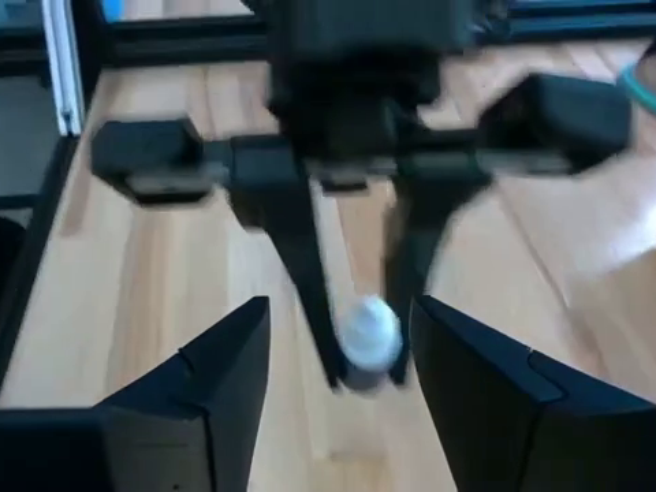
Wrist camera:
To point straight at the small white-capped bottle, the robot's hand shifts in its camera picture down.
The arm's lateral step to align the jaws with the small white-capped bottle is 0.3 inches to the right.
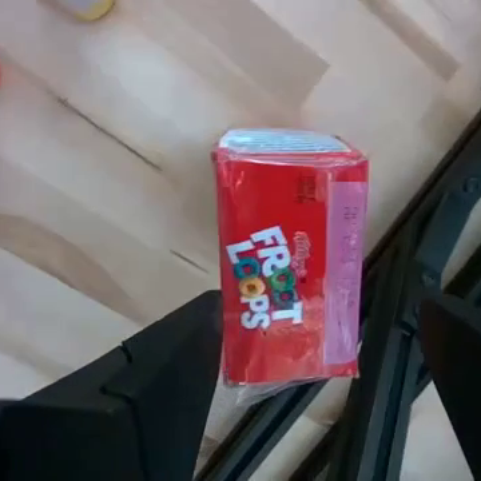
To point straight at the red carton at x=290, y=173, the robot's hand shifts in its camera picture up.
The arm's lateral step to align the jaws with the red carton is 0.4 inches to the left.
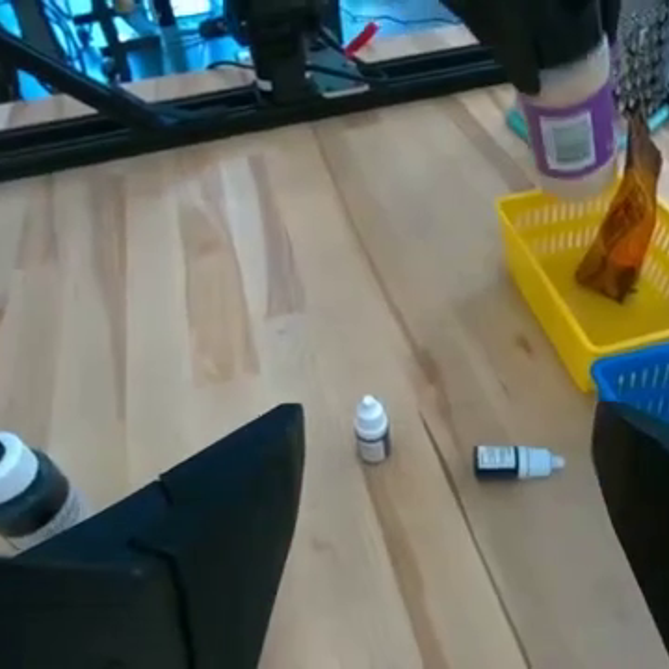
To point straight at the purple label at x=571, y=131, the robot's hand shifts in its camera picture up.
The arm's lateral step to align the jaws with the purple label at x=571, y=131 is 2.9 inches to the right.
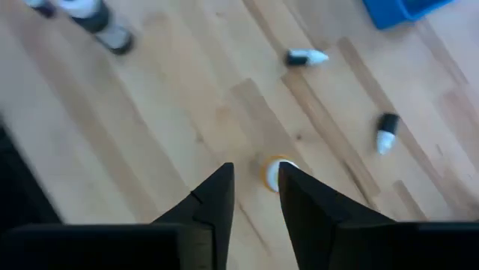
To point straight at the blue basket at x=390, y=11, the robot's hand shifts in its camera picture up.
The arm's lateral step to align the jaws with the small white-tipped bottle at x=390, y=118 is 6.6 inches to the right.
